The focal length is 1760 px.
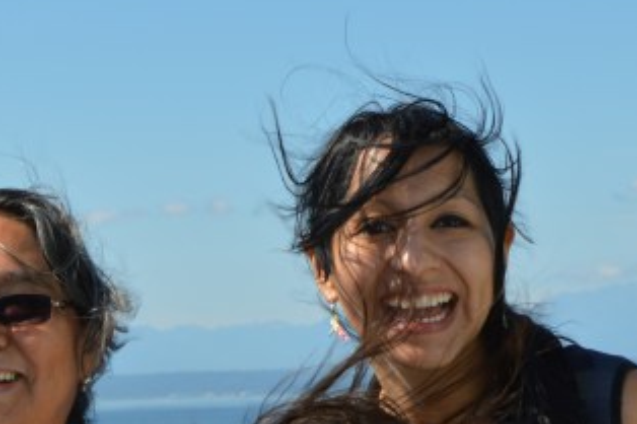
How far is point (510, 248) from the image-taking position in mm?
2832

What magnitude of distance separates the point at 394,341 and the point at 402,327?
0.03 metres

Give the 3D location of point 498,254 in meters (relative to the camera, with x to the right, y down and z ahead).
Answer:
(0.28, 0.07, 2.75)

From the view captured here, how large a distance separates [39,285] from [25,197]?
16cm

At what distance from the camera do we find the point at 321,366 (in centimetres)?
287

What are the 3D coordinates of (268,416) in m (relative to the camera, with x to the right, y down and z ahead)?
(-0.08, 0.32, 2.75)

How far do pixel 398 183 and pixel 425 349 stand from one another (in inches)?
10.0

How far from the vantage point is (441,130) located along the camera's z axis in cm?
272

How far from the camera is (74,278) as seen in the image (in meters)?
2.71

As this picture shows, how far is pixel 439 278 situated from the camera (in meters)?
2.63

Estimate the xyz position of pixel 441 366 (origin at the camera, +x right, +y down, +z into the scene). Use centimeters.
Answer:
(19, 24, 270)

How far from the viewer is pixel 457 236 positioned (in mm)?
2664

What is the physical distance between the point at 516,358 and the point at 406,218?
0.93ft

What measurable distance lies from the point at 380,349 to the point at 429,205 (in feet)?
0.76

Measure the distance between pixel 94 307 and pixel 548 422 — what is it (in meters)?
0.73

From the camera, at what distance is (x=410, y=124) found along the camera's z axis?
2715mm

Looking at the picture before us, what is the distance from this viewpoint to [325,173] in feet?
9.09

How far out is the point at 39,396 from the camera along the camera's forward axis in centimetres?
267
